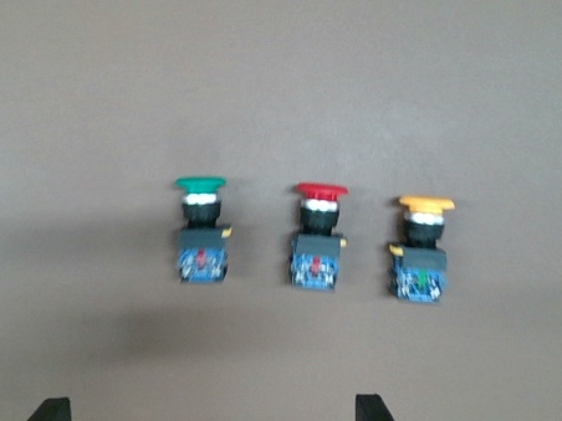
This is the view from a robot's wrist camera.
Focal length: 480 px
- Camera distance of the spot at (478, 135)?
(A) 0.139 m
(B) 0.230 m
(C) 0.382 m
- C
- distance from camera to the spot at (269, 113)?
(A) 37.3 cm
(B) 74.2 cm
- A
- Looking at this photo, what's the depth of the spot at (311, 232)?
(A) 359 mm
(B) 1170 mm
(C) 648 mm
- A
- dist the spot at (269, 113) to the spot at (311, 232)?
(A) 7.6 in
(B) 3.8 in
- B
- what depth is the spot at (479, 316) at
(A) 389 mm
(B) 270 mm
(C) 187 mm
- A
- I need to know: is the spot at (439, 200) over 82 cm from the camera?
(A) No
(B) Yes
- A
